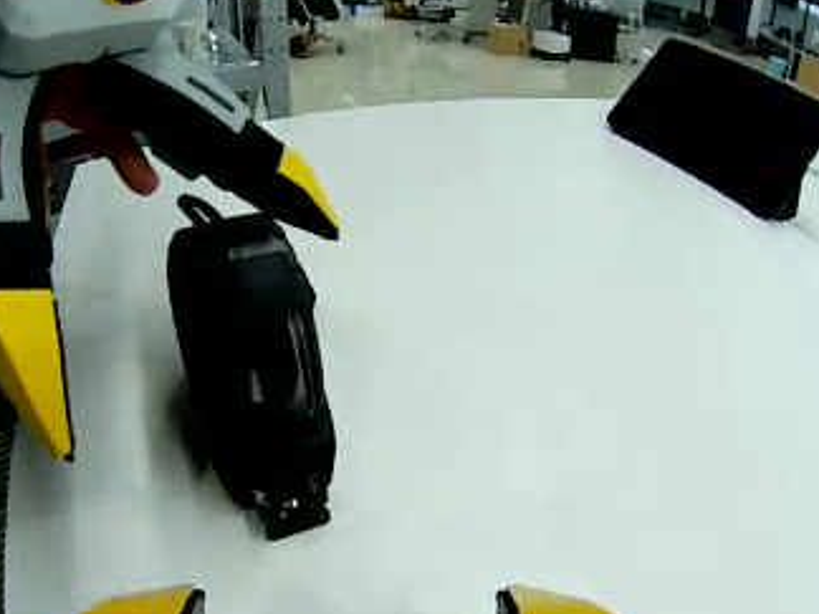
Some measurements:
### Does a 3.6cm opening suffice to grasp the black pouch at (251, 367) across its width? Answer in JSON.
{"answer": false}

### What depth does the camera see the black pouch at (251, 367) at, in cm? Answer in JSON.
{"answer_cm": 17}

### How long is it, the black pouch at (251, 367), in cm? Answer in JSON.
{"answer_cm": 11}

